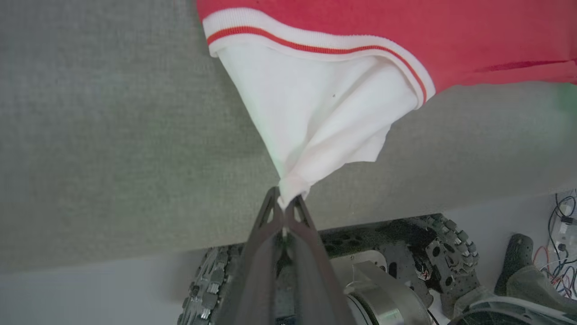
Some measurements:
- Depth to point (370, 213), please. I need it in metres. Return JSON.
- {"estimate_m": 0.188}
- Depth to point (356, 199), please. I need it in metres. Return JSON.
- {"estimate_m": 0.182}
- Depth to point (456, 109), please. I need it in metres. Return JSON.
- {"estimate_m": 0.187}
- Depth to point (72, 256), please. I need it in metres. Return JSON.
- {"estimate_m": 0.144}
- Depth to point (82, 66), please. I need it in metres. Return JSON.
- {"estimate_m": 0.129}
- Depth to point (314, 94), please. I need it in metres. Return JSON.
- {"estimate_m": 0.143}
